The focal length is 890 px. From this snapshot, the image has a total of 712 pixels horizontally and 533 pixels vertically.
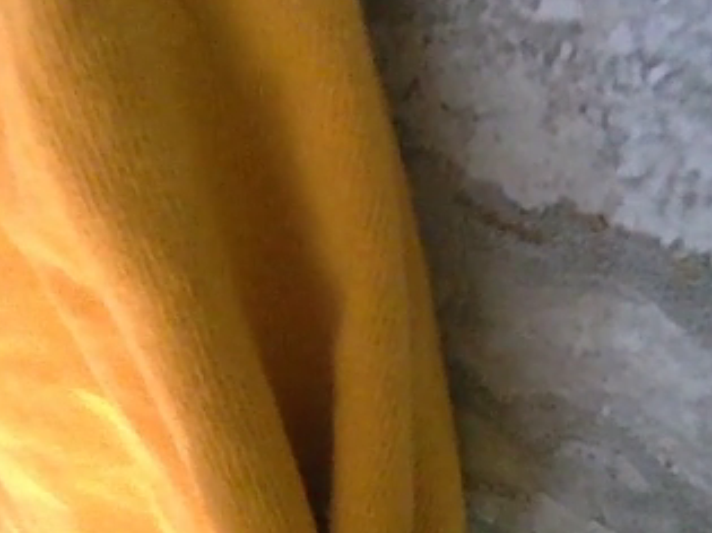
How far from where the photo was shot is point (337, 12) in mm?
64

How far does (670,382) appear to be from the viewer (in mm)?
63

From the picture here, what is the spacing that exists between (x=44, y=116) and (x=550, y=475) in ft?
0.166

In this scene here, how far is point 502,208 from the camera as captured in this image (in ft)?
0.226

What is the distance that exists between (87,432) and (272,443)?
0.064 metres

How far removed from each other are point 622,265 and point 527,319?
0.011m

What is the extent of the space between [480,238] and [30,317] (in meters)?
0.071

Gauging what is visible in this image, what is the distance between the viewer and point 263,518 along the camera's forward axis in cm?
6.9

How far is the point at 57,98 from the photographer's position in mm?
62

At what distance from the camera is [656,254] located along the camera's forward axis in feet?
0.198

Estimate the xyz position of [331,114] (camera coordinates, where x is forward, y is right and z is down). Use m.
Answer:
(0.066, -0.002, -0.011)

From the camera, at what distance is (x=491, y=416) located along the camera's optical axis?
7.9 cm

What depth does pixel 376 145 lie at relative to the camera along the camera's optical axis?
6.7 cm

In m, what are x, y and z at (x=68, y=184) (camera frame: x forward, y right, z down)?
(0.063, -0.021, -0.006)

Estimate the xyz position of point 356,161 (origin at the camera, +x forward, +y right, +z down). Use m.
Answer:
(0.067, 0.000, -0.008)

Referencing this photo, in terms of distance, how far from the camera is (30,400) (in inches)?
4.94
